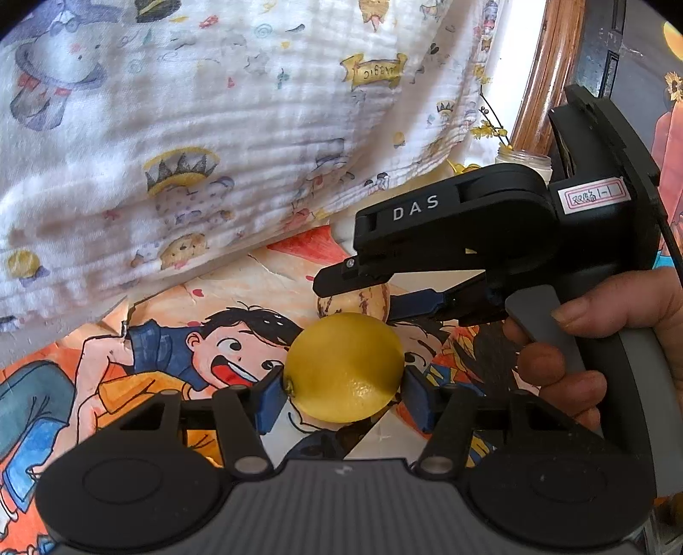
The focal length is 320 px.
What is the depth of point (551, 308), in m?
0.12
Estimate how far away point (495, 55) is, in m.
0.39
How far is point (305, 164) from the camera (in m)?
0.18
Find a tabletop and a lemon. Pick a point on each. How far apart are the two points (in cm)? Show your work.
Tabletop: pixel (128, 384), depth ≈ 13.3 cm
Lemon: pixel (345, 367), depth ≈ 13.1 cm
Difference in the image plane ≈ 11.5 cm
Depth difference = 13.3 - 13.1 = 0.2 cm
Total distance = sqrt(difference in the image plane^2 + depth difference^2) = sqrt(11.5^2 + 0.2^2) = 11.5 cm
